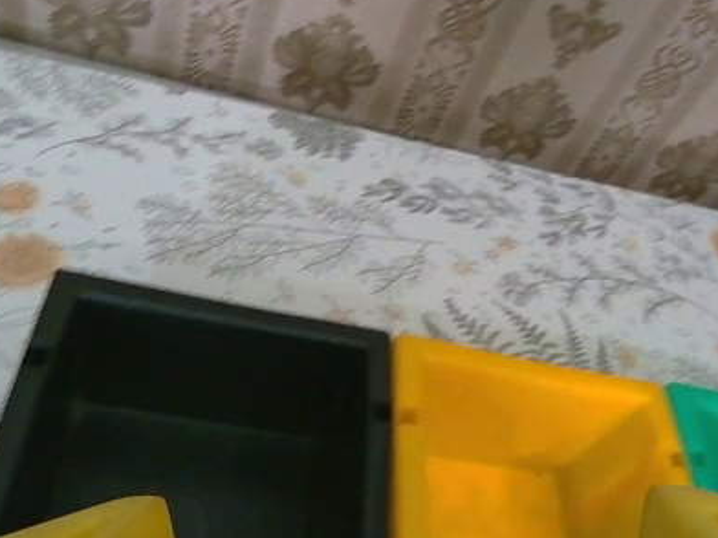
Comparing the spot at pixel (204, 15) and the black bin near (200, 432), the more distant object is the spot at pixel (204, 15).
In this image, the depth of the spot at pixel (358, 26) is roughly 43.2 cm.
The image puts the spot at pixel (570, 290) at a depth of 42.6 cm.
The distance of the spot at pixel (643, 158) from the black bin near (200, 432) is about 37.6 cm.
